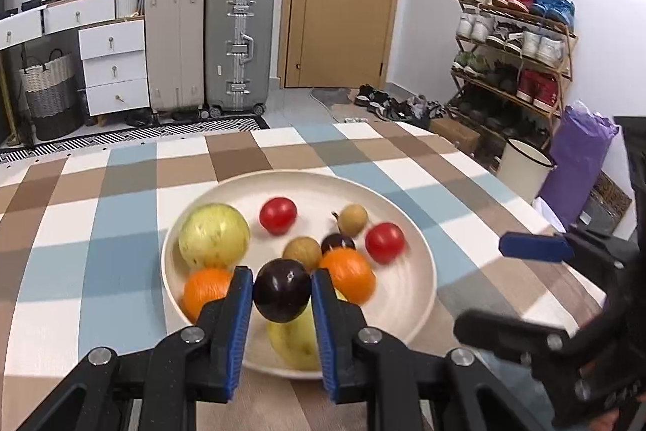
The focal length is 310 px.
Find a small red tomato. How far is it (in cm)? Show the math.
Position in the image: (278, 215)
Edge pixels: (265, 228), (292, 201)
Span in pixels = sqrt((292 - 265)**2 + (228 - 201)**2) = 38 px
Real span ~ 3.0 cm
Depth = focal length * real span / span in pixels = 310 * 3.0 / 38 = 24.5 cm
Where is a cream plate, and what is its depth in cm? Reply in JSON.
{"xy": [400, 306], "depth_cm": 19.7}
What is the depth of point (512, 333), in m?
0.090
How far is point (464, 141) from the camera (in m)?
1.285
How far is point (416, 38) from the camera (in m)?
1.942
